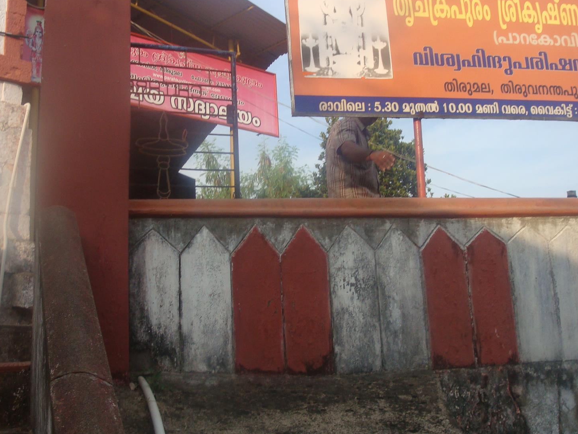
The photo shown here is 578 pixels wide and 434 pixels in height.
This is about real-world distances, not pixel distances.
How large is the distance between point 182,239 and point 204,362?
468 millimetres

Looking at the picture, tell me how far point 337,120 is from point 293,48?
56 centimetres

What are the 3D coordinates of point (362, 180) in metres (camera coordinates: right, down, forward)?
(0.47, -0.23, 3.97)

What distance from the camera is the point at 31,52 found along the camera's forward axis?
7169 millimetres

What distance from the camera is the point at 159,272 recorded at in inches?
93.0

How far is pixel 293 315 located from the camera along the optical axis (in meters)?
2.40

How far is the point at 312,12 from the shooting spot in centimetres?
392

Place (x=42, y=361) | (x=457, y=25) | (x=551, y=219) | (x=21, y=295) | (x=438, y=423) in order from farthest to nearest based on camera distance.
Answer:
(x=21, y=295), (x=457, y=25), (x=551, y=219), (x=438, y=423), (x=42, y=361)

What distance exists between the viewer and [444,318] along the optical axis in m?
2.53

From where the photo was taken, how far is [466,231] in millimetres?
2648

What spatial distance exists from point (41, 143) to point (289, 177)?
24885mm

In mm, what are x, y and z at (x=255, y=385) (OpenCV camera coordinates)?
(-119, 606, 2281)

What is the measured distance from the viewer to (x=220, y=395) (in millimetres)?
2201

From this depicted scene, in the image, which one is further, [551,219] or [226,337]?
[551,219]

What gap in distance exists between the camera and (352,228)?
2561 millimetres

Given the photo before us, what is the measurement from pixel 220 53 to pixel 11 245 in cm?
270

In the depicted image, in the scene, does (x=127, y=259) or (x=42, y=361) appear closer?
(x=42, y=361)

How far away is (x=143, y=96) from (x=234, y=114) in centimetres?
441

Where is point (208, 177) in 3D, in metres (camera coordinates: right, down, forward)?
(-2.21, -1.09, 17.09)

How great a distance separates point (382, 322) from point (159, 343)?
34.0 inches

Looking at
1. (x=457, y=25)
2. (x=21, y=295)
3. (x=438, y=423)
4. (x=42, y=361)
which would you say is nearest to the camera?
(x=42, y=361)

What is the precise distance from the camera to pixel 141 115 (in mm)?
9325
